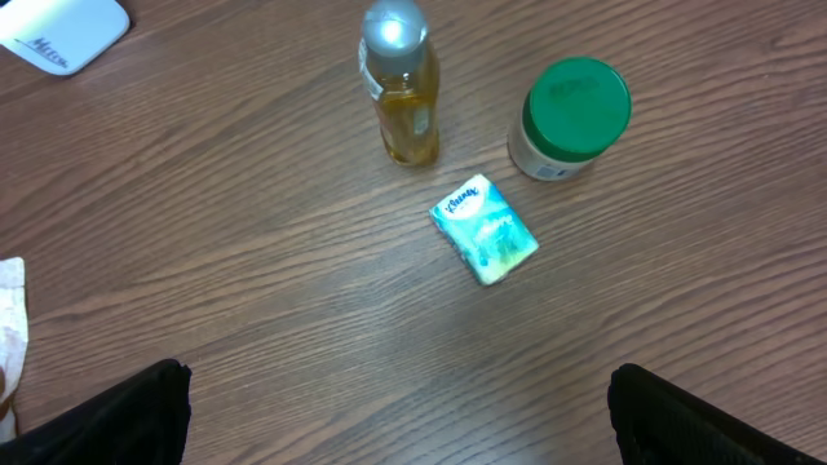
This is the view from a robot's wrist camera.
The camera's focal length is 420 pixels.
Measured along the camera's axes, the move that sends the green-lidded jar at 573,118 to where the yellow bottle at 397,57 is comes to 111mm left, 12mm up and 65mm back.
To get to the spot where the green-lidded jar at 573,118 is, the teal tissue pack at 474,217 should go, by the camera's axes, 55mm right, 62mm up and 52mm back.
